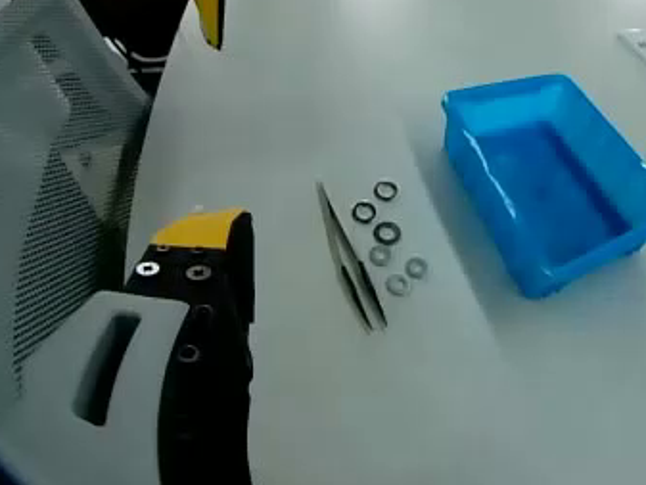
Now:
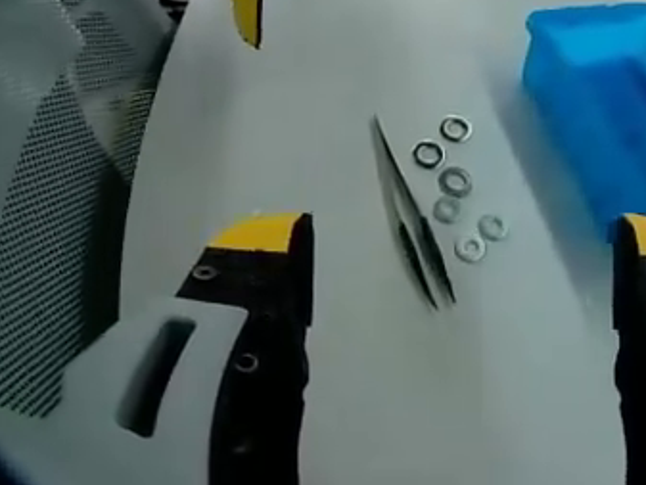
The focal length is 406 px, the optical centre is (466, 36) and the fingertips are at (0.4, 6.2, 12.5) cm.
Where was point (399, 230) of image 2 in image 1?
[341, 271]
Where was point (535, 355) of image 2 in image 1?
[454, 368]
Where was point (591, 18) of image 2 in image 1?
[501, 93]
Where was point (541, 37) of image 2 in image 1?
[454, 114]
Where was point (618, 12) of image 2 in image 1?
[528, 84]
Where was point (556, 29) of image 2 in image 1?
[468, 107]
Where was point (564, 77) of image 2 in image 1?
[473, 149]
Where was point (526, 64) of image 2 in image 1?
[445, 135]
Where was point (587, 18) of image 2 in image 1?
[497, 93]
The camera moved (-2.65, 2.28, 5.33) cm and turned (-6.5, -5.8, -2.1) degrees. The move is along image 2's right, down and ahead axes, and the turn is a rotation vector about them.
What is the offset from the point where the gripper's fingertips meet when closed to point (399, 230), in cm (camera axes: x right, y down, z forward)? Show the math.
Same point in image 1: (341, 271)
Lens distortion: too large to triangulate
Depth by eye ≈ 18.7 cm
Right of the camera ≈ -3.4 cm
Down from the camera ≈ 9.8 cm
Offset = (right, down, depth) - fingertips = (-3.4, 9.8, 18.7) - (0.4, 6.2, 12.5) = (-3.8, 3.6, 6.2) cm
Between the fingers? no
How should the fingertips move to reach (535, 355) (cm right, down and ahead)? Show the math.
Same point in image 1: (454, 368)
Lens distortion: too large to triangulate
Depth by eye ≈ 14.2 cm
Right of the camera ≈ 3.2 cm
Down from the camera ≈ 14.7 cm
Offset = (right, down, depth) - fingertips = (3.2, 14.7, 14.2) - (0.4, 6.2, 12.5) = (2.8, 8.5, 1.7) cm
Between the fingers? no
